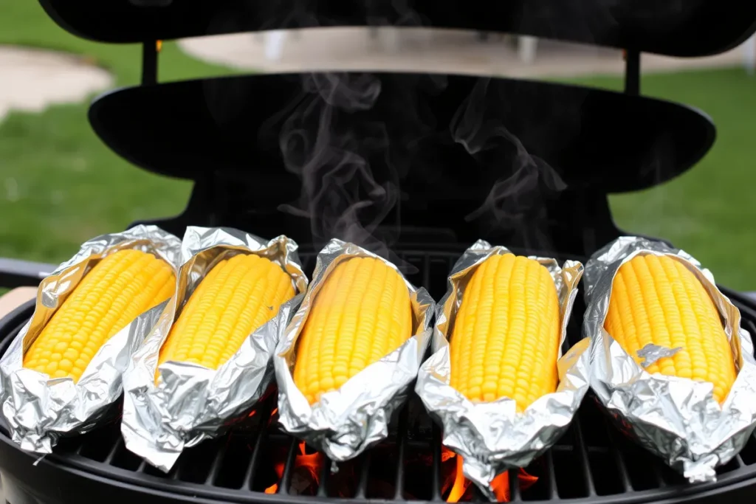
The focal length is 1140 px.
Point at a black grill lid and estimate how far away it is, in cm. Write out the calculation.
Location: (411, 150)
Endpoints: (94, 128), (697, 159)
Apparent size = √((697 − 94)² + (159 − 128)²) = 604 px
Actual size ≈ 45.6 cm
Distance from the camera = focal length × actual size / apparent size = 1140 × 45.6 / 604 = 86.1 cm
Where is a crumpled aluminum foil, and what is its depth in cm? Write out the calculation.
Location: (198, 385)
Endpoints: (150, 463), (259, 238)
Apparent size = √((259 − 150)² + (463 − 238)²) = 250 px
Actual size ≈ 14.2 cm
Distance from the camera = focal length × actual size / apparent size = 1140 × 14.2 / 250 = 64.8 cm
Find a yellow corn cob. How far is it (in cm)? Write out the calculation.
Location: (507, 333)
Endpoints: (498, 398), (516, 257)
Apparent size = √((516 − 498)² + (398 − 257)²) = 142 px
Actual size ≈ 8.5 cm
Distance from the camera = focal length × actual size / apparent size = 1140 × 8.5 / 142 = 68.2 cm
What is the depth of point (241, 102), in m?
0.857
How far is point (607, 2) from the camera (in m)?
0.812
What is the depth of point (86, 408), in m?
0.646
